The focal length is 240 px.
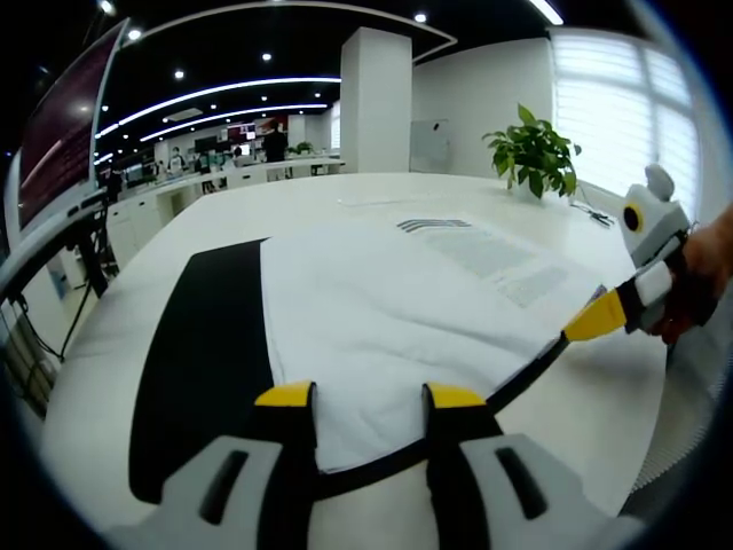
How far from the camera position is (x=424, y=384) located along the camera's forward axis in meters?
0.110

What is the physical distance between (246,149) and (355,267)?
500.5cm

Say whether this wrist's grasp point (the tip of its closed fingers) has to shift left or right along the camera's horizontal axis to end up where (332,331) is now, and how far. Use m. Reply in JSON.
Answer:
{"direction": "left", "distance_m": 0.028}

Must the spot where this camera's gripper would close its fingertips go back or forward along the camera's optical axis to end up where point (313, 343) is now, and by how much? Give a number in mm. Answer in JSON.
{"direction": "forward", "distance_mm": 35}

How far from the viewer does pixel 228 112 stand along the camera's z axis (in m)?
4.604

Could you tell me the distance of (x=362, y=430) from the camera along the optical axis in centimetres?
9.8

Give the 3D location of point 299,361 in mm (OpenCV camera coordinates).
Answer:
(-42, 53, 137)

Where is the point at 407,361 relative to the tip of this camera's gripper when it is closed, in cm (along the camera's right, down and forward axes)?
(1.9, -0.7, 2.0)

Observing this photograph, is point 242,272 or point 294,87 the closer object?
point 242,272

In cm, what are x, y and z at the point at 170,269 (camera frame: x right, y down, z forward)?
(-26.6, -0.6, 24.1)

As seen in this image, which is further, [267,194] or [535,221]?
[267,194]

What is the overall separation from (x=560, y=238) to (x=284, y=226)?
20.41 inches

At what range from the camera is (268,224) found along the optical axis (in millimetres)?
384

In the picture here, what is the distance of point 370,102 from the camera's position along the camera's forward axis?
2291 millimetres

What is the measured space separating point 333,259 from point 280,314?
0.095 m

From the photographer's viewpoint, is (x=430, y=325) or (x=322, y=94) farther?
(x=322, y=94)

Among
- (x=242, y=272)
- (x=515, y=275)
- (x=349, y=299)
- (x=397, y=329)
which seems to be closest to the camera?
(x=397, y=329)

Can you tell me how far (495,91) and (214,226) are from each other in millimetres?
3223

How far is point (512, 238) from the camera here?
1.016ft

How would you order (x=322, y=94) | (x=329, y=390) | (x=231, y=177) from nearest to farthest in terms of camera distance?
(x=329, y=390) < (x=231, y=177) < (x=322, y=94)

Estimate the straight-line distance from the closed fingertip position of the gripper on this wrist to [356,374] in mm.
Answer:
17

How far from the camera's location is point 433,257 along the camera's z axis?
0.251 meters

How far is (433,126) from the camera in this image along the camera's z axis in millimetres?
2881

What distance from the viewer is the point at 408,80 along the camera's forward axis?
2.292 meters

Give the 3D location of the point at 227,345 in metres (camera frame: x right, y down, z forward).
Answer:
(-0.100, 0.050, 0.144)

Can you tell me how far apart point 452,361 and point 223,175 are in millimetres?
2387

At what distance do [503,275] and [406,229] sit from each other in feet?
0.490
